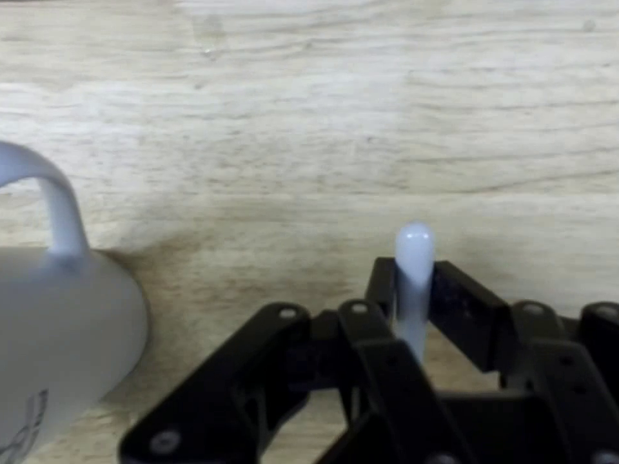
Quick one: depth of the spot at 147,60? Use centimeters.
=> 21.3 cm
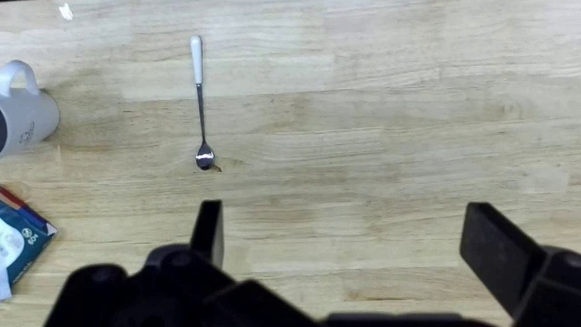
Quick one: depth of the spot at 79,22? Use centimeters.
=> 56.4 cm
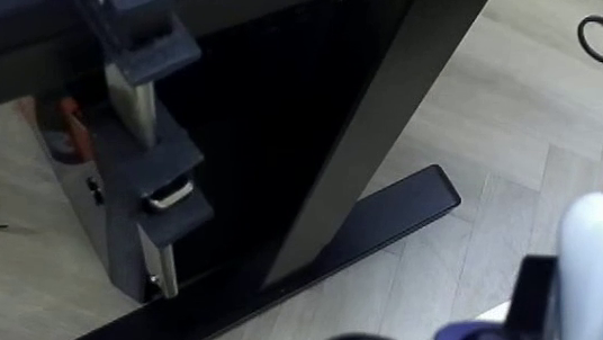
Quick one: depth of the spot at 339,176? Use centimeters.
=> 72.7 cm
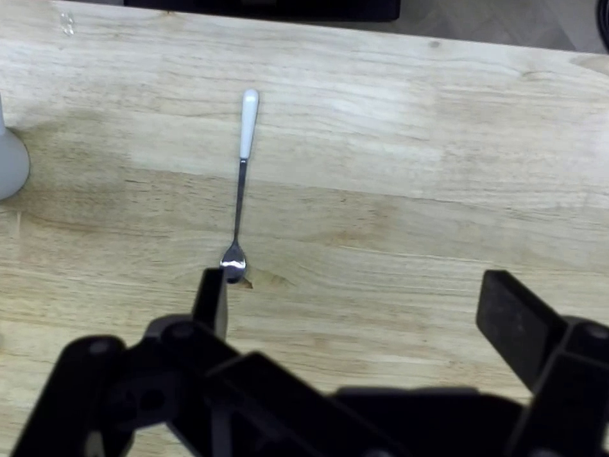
Quick one: depth of the spot at 52,205? Use centimeters.
=> 42.2 cm
